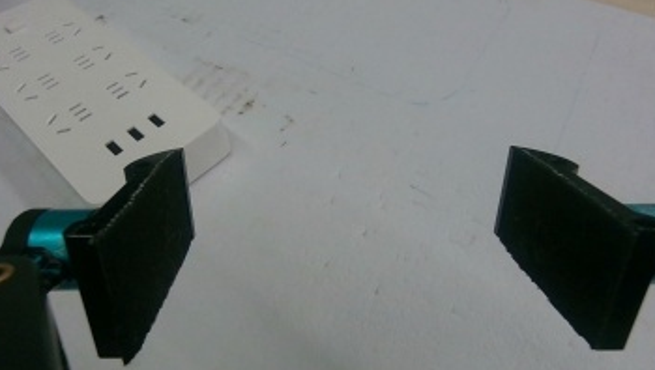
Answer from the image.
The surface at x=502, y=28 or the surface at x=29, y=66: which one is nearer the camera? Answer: The surface at x=29, y=66.
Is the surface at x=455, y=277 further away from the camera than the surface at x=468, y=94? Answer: No.
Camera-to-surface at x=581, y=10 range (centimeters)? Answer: 34.9 cm.
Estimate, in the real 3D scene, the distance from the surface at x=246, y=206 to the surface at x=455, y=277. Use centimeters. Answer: 11.9 cm.
